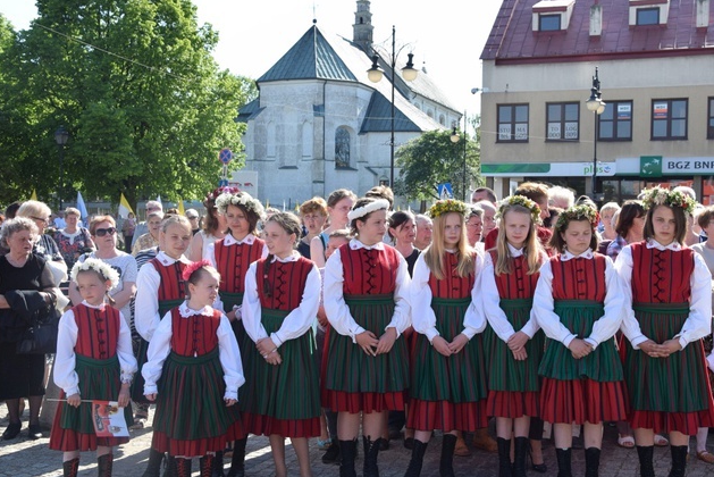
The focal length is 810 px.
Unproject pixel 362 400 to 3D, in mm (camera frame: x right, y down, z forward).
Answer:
(42, 1182, 5918)

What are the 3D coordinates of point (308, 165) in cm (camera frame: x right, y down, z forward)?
(-384, -577, 6396)

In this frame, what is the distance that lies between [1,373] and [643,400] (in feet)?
18.1

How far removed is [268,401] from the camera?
583 cm

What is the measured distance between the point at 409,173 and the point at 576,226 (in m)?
49.6

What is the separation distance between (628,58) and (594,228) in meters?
28.3

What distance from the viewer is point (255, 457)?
6.94 m

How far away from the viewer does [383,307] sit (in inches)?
235

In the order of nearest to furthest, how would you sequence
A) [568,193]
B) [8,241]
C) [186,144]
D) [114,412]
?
[114,412], [8,241], [568,193], [186,144]

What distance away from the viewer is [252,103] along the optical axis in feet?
221

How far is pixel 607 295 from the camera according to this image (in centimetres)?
569

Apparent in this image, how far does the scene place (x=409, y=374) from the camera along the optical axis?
617 cm

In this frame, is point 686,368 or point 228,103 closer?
point 686,368

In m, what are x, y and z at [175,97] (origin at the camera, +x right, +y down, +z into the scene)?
(-8.23, -6.40, 36.82)

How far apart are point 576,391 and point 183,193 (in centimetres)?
3401

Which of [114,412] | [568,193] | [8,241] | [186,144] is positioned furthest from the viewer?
[186,144]

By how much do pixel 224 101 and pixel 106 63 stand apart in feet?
21.3

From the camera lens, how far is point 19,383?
7417mm

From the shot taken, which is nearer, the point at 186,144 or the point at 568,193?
the point at 568,193

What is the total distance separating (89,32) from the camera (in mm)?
34690

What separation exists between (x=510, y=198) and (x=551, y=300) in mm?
836

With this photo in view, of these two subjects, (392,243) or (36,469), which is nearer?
(36,469)

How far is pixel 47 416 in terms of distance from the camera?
7.66m
